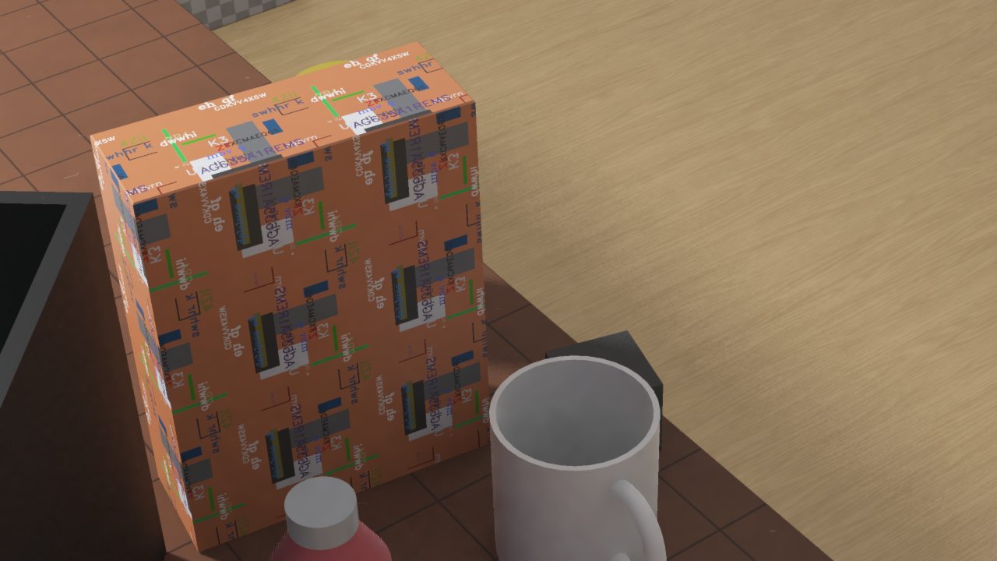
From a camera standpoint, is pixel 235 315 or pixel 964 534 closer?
pixel 235 315

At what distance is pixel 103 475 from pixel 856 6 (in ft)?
7.23

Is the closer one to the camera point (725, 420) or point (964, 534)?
point (964, 534)

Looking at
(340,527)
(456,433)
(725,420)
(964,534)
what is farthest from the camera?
(725,420)

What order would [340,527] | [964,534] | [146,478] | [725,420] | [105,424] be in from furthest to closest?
[725,420] > [964,534] > [146,478] > [105,424] > [340,527]

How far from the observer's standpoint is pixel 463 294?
91.1cm

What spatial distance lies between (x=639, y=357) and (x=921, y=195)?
1566 millimetres

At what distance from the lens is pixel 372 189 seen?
0.85 meters

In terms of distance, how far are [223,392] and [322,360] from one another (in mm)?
50

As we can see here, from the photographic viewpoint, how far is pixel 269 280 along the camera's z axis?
84.9 centimetres

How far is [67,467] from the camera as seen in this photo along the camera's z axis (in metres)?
0.76

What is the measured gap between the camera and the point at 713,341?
7.286ft

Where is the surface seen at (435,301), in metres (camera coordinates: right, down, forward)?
(-0.031, 0.010, 0.904)

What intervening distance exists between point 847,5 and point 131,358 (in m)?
2.00

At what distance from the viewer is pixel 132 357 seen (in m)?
1.04

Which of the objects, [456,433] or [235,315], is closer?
[235,315]

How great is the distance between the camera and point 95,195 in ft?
3.84

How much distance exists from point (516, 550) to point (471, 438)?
9.7cm

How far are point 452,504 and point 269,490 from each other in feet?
0.31

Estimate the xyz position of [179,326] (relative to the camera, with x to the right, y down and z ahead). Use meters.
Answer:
(-0.145, 0.021, 0.839)

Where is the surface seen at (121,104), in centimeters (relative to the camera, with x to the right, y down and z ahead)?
(-25.5, -11.9, 125.5)

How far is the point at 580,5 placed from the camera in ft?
9.39

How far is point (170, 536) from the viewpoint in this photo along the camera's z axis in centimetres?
93.4
